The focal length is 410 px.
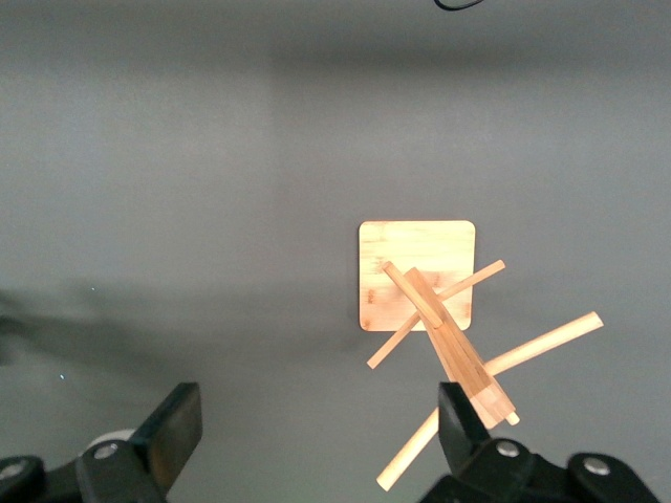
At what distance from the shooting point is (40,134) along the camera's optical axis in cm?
56.4

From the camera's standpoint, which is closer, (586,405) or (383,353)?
(383,353)

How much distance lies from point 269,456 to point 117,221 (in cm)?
43.3

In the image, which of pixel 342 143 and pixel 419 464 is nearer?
pixel 342 143

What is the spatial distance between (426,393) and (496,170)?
0.35 meters

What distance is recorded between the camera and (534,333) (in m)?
0.60

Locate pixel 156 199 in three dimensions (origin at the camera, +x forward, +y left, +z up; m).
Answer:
(0.577, 0.260, 0.076)

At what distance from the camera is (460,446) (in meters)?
0.12

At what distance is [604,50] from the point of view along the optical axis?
1.739 feet

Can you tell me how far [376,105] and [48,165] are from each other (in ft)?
1.54

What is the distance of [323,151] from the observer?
0.56m

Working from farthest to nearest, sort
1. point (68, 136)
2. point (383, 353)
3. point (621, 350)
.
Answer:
1. point (621, 350)
2. point (68, 136)
3. point (383, 353)

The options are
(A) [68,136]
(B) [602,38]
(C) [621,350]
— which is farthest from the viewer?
(C) [621,350]

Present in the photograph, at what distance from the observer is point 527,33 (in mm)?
528

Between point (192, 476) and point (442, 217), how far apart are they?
1.886ft

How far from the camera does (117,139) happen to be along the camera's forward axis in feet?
1.85

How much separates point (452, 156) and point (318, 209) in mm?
200

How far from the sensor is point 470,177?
1.848 feet

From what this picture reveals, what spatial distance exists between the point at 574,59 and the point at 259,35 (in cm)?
41.8

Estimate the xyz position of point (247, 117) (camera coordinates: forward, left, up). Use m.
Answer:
(0.554, 0.124, 0.185)

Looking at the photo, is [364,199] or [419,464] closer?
[364,199]

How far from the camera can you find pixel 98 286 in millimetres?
603

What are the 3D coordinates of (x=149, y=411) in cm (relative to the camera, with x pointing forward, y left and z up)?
(63.9, 30.0, -25.1)
